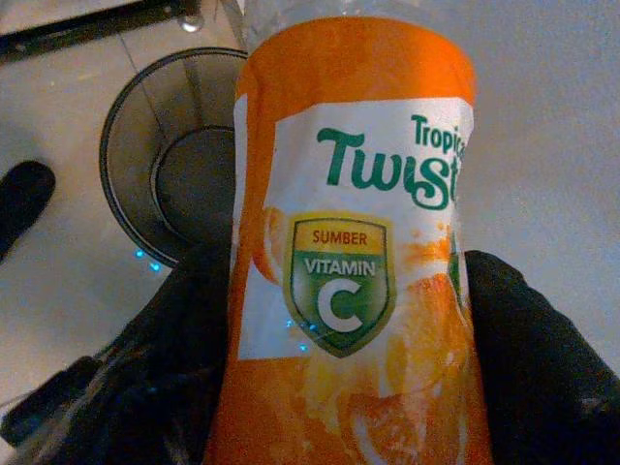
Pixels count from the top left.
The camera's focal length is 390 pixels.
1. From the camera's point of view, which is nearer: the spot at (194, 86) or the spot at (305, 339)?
spot at (305, 339)
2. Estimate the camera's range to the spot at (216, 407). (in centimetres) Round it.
7
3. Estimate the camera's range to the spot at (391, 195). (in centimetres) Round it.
7
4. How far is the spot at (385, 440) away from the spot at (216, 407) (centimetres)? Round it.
3
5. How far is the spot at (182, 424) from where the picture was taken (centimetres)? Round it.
6
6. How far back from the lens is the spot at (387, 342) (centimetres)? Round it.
6
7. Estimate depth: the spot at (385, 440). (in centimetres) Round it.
6
